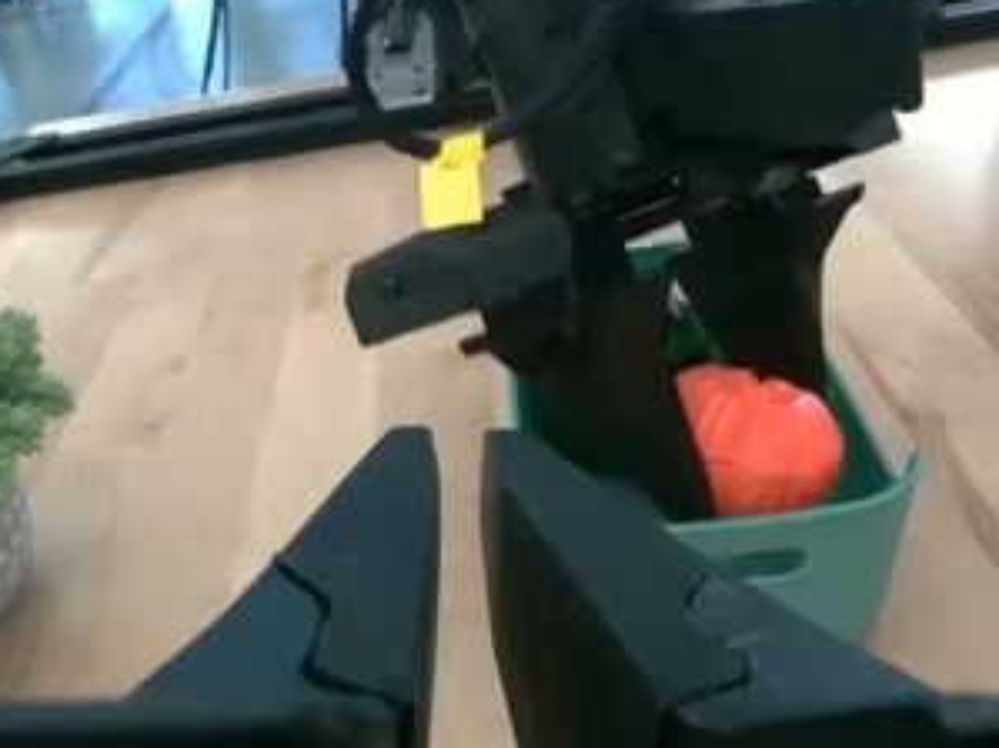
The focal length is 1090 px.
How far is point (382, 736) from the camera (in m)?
0.046
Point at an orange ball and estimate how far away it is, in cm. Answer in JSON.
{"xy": [763, 422], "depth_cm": 26.7}
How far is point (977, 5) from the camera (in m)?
0.679
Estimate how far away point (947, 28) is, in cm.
66.9
